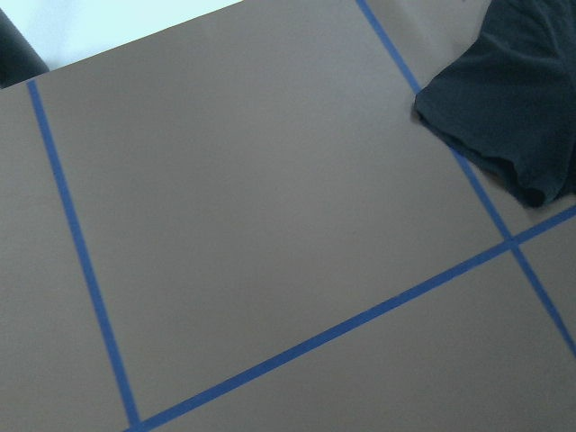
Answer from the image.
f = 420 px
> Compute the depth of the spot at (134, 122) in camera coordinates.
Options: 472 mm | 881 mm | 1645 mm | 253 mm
472 mm
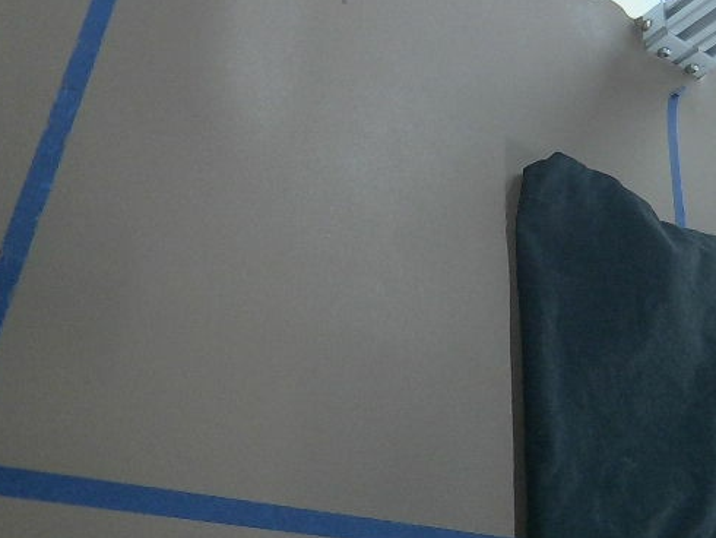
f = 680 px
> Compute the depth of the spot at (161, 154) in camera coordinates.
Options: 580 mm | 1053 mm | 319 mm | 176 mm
319 mm
